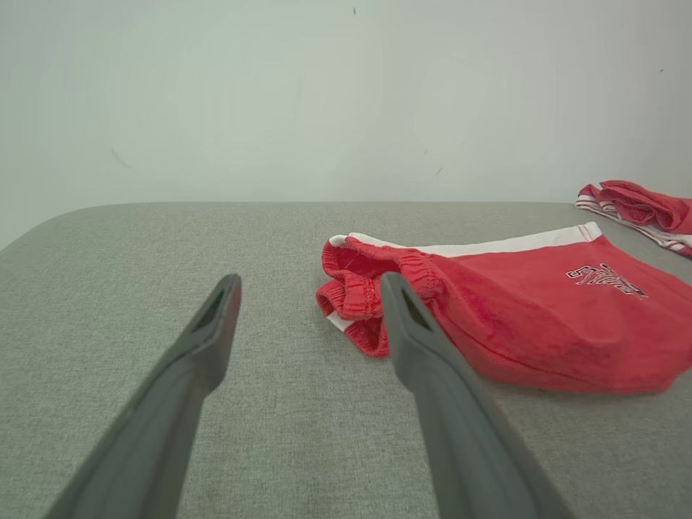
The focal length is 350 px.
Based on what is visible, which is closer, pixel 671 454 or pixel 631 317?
pixel 671 454

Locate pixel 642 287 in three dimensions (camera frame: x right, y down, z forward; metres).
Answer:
(0.234, 0.022, 0.297)

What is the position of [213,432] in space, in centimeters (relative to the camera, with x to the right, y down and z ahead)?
(-7.3, 9.6, 18.9)

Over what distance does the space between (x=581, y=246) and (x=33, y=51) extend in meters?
0.739

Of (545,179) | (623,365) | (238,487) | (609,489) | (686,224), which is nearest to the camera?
(238,487)

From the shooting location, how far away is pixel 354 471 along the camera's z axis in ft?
0.605

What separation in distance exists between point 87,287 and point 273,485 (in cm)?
22.5

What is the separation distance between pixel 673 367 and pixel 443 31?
50.7 cm

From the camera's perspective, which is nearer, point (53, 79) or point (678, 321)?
point (678, 321)

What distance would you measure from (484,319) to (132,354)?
0.221 m

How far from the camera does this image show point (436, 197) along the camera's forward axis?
0.667 meters

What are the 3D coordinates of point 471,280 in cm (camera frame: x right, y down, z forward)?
(7.1, 1.2, 21.0)

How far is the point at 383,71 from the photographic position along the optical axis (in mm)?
540

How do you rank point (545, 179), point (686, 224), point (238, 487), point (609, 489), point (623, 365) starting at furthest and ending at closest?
point (545, 179) → point (686, 224) → point (623, 365) → point (609, 489) → point (238, 487)

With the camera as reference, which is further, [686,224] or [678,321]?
[686,224]

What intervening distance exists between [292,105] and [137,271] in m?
0.366

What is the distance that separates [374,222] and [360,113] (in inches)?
9.89

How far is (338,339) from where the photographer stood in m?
0.247

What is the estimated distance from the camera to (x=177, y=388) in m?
0.067

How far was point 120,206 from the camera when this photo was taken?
0.429 m

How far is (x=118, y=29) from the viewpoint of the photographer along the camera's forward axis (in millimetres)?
445

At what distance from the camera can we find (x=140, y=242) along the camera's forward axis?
338mm

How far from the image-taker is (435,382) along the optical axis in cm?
7.5
